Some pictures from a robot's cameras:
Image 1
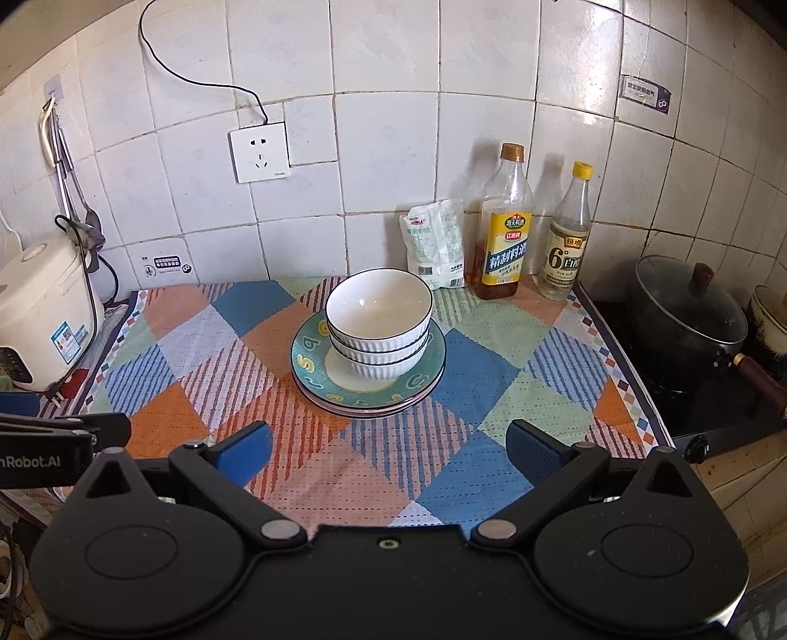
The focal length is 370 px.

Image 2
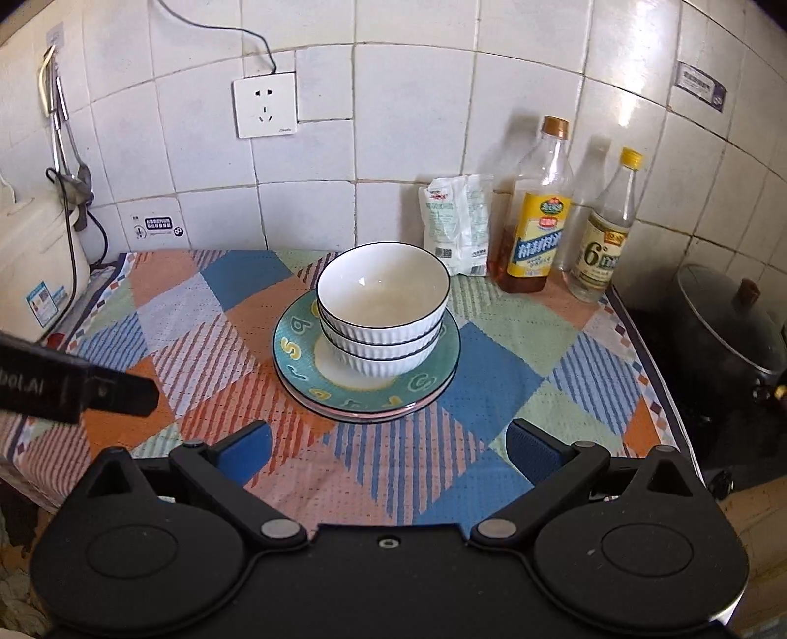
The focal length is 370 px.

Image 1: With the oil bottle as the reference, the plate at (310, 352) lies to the left in the picture.
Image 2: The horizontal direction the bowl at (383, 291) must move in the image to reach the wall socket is left.
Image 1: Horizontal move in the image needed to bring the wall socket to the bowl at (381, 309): right.
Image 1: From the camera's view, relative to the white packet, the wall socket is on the left.
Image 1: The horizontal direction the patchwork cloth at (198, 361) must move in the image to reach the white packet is right.
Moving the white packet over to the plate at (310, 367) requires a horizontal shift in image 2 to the left.
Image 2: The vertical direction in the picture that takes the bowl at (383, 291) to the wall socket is up.
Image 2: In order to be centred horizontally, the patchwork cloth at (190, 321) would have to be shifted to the right.
